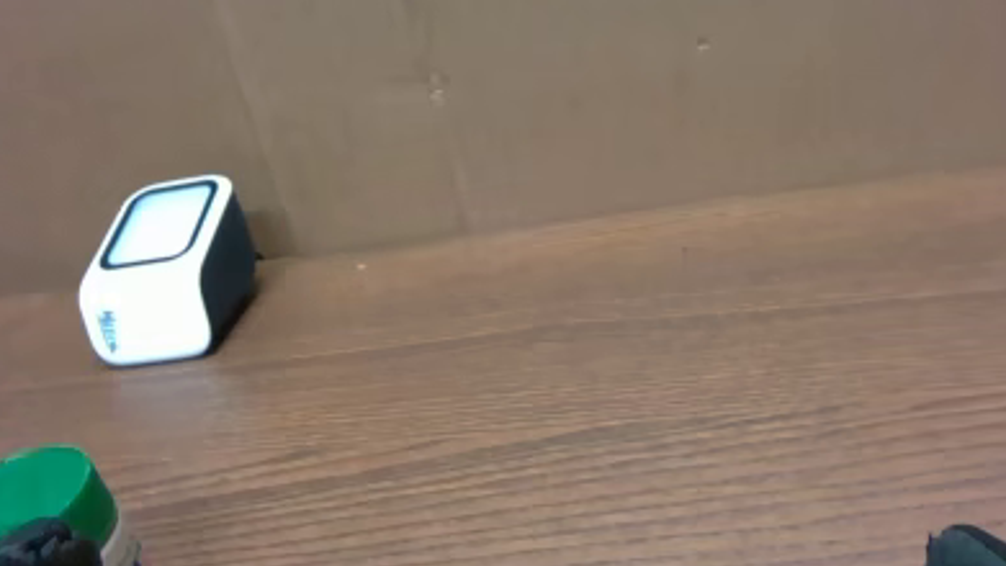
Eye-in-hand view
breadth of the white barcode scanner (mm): 119
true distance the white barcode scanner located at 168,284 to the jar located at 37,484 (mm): 248
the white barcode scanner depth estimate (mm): 543
